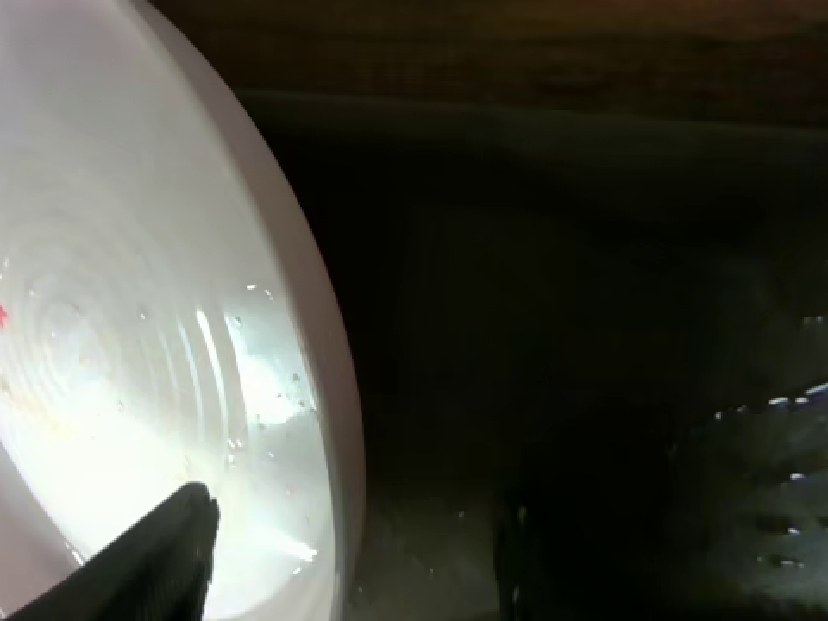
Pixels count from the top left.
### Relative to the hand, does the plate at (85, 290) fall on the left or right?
left

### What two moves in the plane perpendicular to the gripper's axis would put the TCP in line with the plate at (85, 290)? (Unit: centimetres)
left 6.2cm, then up 2.1cm

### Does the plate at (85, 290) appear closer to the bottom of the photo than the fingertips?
no

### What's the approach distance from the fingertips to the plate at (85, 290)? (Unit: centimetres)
approx. 4.8cm

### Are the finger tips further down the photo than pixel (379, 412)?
yes

